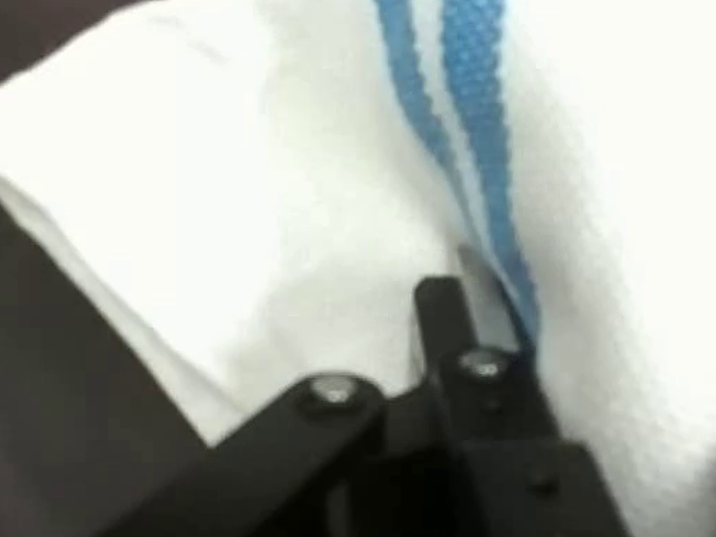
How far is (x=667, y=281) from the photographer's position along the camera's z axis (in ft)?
0.411

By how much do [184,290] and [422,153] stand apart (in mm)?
50

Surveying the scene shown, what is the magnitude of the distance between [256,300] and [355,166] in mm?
31

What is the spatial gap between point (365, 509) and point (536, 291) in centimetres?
3.8

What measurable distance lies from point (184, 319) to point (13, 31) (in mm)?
61

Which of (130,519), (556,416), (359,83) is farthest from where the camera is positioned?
(359,83)

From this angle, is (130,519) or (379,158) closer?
(130,519)

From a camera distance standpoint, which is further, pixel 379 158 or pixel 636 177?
pixel 379 158

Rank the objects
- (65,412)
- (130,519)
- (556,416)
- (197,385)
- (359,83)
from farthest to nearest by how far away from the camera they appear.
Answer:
(65,412), (197,385), (359,83), (556,416), (130,519)

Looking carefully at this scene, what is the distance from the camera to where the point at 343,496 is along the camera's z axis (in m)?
0.113

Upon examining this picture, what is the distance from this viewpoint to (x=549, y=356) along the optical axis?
0.432 feet

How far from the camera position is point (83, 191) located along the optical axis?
17.6 cm

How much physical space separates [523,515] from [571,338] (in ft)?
0.123

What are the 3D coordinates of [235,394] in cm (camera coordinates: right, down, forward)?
(-2.2, 2.2, 18.5)

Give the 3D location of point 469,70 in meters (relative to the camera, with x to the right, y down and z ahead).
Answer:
(0.016, -0.028, 0.143)

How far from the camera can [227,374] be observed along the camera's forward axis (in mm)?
185

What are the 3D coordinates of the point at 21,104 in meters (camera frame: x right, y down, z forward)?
(-0.057, -0.028, 0.172)

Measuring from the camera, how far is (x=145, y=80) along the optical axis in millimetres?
174

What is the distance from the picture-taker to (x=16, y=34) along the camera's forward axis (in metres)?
0.186

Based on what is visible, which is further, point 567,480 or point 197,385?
point 197,385

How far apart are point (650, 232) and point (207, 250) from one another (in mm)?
82

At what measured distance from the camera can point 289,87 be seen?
0.171 m

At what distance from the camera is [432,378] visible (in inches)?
5.25
